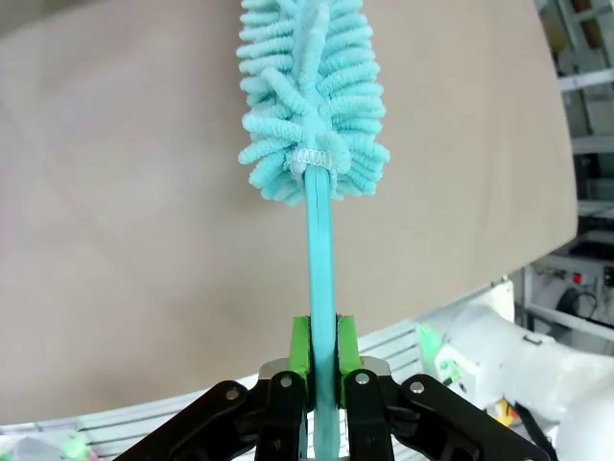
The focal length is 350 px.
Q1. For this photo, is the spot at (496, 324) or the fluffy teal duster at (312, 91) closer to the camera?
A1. the fluffy teal duster at (312, 91)

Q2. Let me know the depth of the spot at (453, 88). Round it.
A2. 37 cm

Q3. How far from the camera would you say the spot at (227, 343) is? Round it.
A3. 32 cm

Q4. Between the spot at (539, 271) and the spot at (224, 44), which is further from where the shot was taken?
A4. the spot at (539, 271)

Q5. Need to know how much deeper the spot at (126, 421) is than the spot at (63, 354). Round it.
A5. 16 cm

